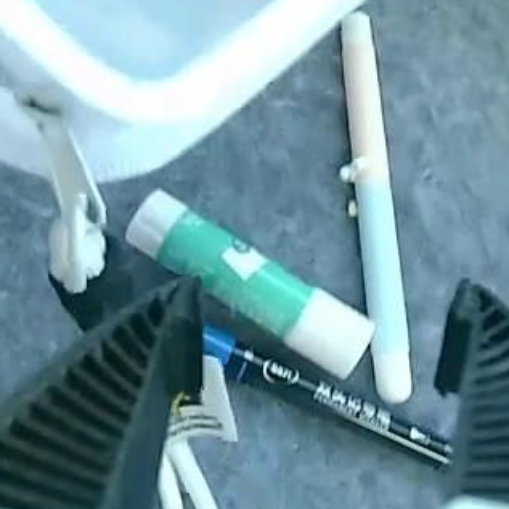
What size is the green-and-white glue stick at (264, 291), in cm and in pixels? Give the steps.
True size ≈ 8.0 cm
Edges: (138, 209), (362, 354)
Size in the image = √((362 − 138)² + (354 − 209)²) = 267 px
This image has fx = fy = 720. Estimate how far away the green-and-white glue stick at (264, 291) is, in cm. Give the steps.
Distance = focal length × true size / size in the image = 720 × 8.0 / 267 = 21.6 cm
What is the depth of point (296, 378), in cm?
21.5
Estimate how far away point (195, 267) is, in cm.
21.9
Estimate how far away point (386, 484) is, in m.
0.215
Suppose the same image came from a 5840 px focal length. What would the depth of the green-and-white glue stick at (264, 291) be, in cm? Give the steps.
Distance = focal length × true size / size in the image = 5840 × 8.0 / 267 = 175.0 cm
